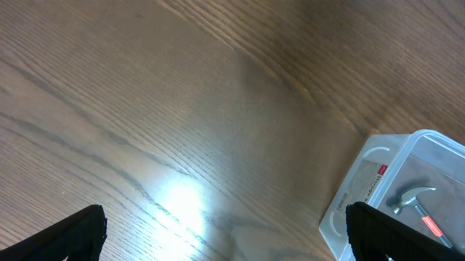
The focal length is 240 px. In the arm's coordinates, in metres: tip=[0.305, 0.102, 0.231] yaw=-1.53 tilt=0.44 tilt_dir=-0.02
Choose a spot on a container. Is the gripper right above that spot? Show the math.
Container: at (423, 170)
Where the gripper would land: (228, 151)
Offset right in the image ≈ 0.285 m
Offset up in the image ≈ -0.023 m
Image right, in the arm's axes = (cos(yaw), sin(yaw)) = (cos(-1.53), sin(-1.53)) = (0.041, -0.999)
Image up, in the arm's axes = (-sin(yaw), cos(yaw)) = (0.999, 0.041)
Move = offset right × image right + offset up × image up = 0.285 × (0.041, -0.999) + (-0.023) × (0.999, 0.041) = (-0.011, -0.286) m
New position = tip + move = (0.305, 0.102) + (-0.011, -0.286) = (0.294, -0.184) m
Distance to move = √((-0.011)² + (-0.286)²) = 0.286 m
Lined up (within 0.02 m)? 0.286 ≥ 0.02, so no
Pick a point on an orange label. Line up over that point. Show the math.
Orange label: at (429, 221)
Where the gripper would land: (228, 151)
Offset right in the image ≈ 0.290 m
Offset up in the image ≈ -0.096 m
Image right, in the arm's axes = (cos(yaw), sin(yaw)) = (cos(-1.53), sin(-1.53)) = (0.041, -0.999)
Image up, in the arm's axes = (-sin(yaw), cos(yaw)) = (0.999, 0.041)
Move = offset right × image right + offset up × image up = 0.290 × (0.041, -0.999) + (-0.096) × (0.999, 0.041) = (-0.084, -0.294) m
New position = tip + move = (0.305, 0.102) + (-0.084, -0.294) = (0.221, -0.192) m
Distance to move = √((-0.084)² + (-0.294)²) = 0.306 m
Lined up already (within 0.02 m)? 0.306 ≥ 0.02, so no
